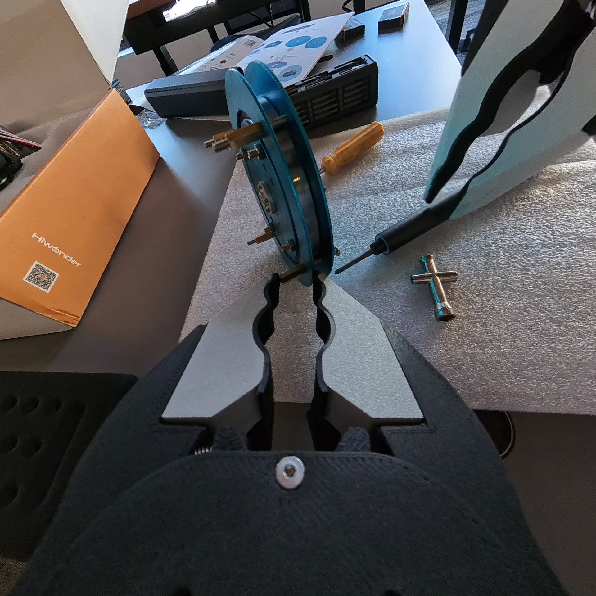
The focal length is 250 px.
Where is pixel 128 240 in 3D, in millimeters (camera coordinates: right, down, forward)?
(-193, -66, 285)

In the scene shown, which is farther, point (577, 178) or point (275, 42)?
point (275, 42)

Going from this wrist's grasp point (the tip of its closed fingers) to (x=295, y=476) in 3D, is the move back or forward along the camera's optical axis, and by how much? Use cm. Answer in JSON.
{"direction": "back", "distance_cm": 10.0}

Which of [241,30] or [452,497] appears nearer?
[452,497]

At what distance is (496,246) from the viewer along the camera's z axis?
6.51 inches

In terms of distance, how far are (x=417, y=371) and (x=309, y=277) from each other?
0.255 feet

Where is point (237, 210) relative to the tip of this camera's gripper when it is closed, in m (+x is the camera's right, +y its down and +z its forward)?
(-0.062, -0.075, 0.104)

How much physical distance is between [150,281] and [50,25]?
305 mm

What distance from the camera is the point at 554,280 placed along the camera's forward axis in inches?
5.74

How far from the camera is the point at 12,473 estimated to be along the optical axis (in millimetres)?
152

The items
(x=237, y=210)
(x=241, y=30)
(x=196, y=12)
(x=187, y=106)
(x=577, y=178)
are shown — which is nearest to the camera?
(x=577, y=178)

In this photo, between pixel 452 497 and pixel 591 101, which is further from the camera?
pixel 591 101

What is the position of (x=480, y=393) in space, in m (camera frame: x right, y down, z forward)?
(0.094, 0.049, 0.128)

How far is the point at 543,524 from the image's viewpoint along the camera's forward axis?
4.05 inches

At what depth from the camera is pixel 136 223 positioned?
29.9cm

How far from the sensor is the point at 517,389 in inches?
4.92

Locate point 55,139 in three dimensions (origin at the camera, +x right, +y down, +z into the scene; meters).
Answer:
(-0.295, -0.193, 0.304)

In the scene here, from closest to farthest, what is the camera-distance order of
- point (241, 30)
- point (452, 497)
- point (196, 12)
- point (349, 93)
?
1. point (452, 497)
2. point (349, 93)
3. point (196, 12)
4. point (241, 30)

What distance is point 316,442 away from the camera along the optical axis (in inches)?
5.43

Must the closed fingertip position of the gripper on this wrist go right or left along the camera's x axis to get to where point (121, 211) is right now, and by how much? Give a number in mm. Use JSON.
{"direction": "left", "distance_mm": 206}

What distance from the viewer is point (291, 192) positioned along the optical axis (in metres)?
0.10

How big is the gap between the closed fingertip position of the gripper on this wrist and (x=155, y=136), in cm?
43.9

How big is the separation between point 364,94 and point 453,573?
0.37 m

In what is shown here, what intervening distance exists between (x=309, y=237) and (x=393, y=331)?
61 millimetres

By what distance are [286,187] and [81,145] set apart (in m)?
0.28

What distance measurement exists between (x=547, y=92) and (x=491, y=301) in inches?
9.07

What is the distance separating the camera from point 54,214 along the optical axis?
22.2cm
